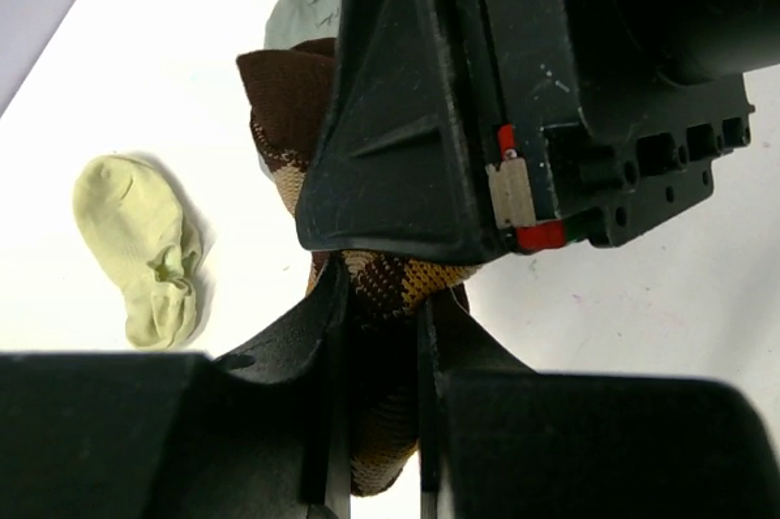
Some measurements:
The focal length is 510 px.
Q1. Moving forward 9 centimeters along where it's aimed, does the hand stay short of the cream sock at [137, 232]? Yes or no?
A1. yes

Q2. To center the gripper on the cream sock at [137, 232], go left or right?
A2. From what I can see, left.

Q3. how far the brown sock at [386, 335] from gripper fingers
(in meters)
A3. About 0.042 meters from the brown sock at [386, 335].

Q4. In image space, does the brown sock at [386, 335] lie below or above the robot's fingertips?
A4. The brown sock at [386, 335] appears below the robot's fingertips in the picture.

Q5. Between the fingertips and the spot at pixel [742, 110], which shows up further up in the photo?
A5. In the photo, the spot at pixel [742, 110] appears further up.

